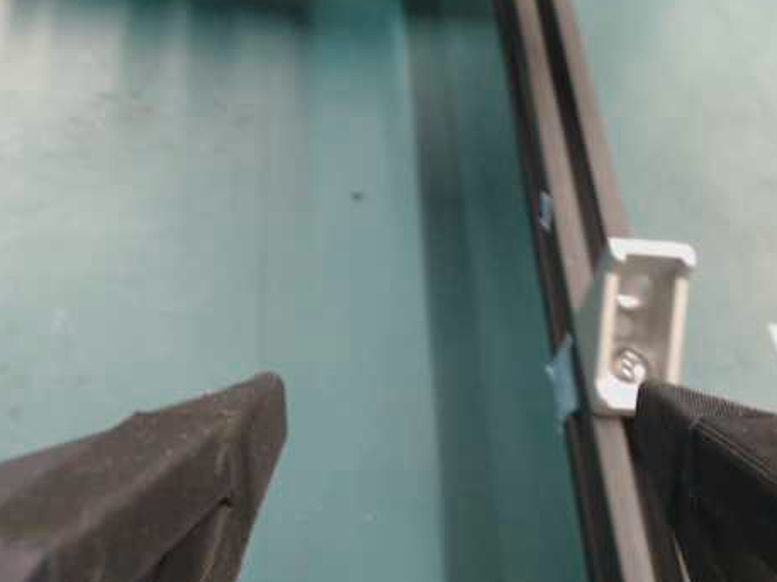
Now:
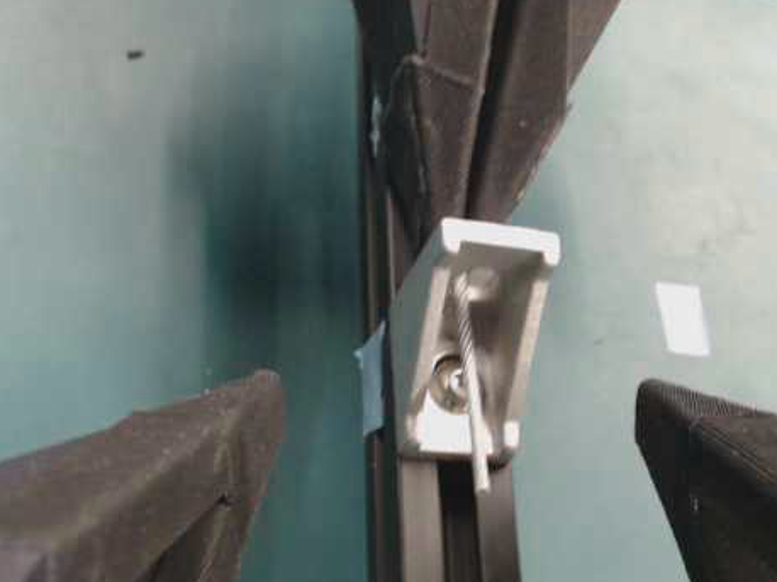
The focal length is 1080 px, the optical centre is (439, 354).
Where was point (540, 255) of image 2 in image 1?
[680, 260]
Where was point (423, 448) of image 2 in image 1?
[610, 406]
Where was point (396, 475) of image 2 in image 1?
[592, 432]
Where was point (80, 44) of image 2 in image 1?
[318, 189]
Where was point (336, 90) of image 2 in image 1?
[504, 206]
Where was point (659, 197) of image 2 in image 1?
[762, 264]
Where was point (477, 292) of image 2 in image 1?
[638, 300]
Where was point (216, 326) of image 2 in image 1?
[438, 368]
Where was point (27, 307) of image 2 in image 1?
[305, 361]
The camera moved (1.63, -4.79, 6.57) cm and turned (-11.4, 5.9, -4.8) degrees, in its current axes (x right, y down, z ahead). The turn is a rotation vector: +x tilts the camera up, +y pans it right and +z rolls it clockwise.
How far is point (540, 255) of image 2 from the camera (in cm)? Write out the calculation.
Match in image 1: (680, 260)
Lens distortion: small
Without the rotation = (680, 260) rotated by (11.4, -5.9, 4.8) degrees = (588, 57)
Shift in y = 57 − 255 = -198 px
Pixels from centre = 57 − 354 = -297 px
Depth = (focal length × move down − pixels from centre × move ahead) / shift = (1080 × (-4.79) − (-297) × 6.57) / (-198) = (-5173.2 − (-1951.29)) / (-198) = -3221.91 / (-198) = 16.3 cm
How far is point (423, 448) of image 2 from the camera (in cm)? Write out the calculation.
Match in image 1: (610, 406)
Lens distortion: small
Without the rotation = (610, 406) rotated by (11.4, -5.9, 4.8) degrees = (502, 200)
Shift in y = 200 − 448 = -248 px
Pixels from centre = 200 − 354 = -154 px
Depth = (focal length × move down − pixels from centre × move ahead) / shift = (1080 × (-4.79) − (-154) × 6.57) / (-248) = (-5173.2 − (-1011.78)) / (-248) = -4161.42 / (-248) = 16.8 cm
